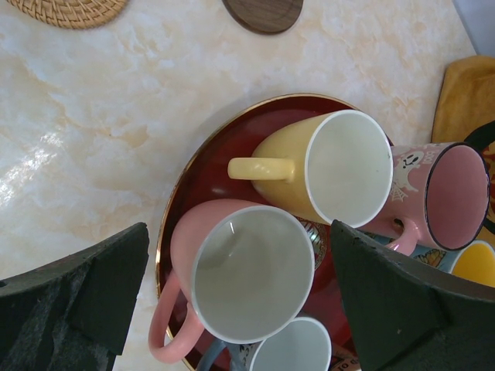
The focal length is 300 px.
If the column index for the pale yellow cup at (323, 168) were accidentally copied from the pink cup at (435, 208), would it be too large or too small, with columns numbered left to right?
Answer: Too large.
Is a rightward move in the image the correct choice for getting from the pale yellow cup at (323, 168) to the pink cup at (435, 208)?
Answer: Yes.
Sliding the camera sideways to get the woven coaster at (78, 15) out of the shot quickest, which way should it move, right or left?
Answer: Right.
